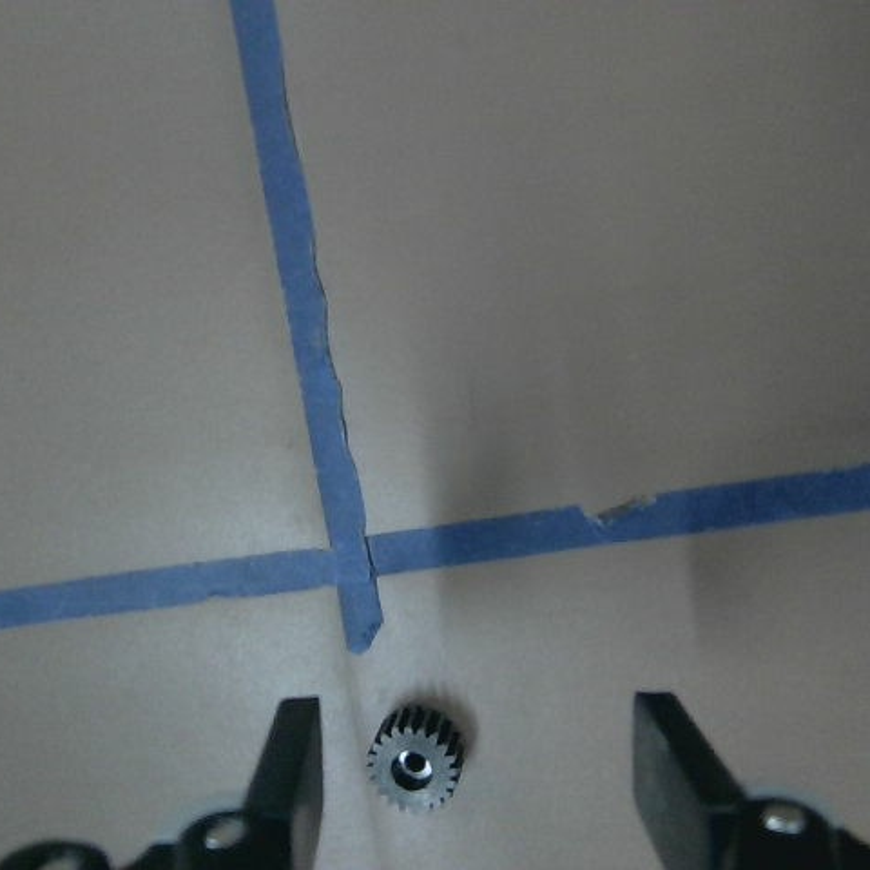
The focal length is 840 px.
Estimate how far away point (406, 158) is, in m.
0.187
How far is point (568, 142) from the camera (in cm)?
18.1
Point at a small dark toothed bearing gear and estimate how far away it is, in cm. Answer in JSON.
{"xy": [415, 753], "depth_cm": 20.0}
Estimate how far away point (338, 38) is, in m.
0.186
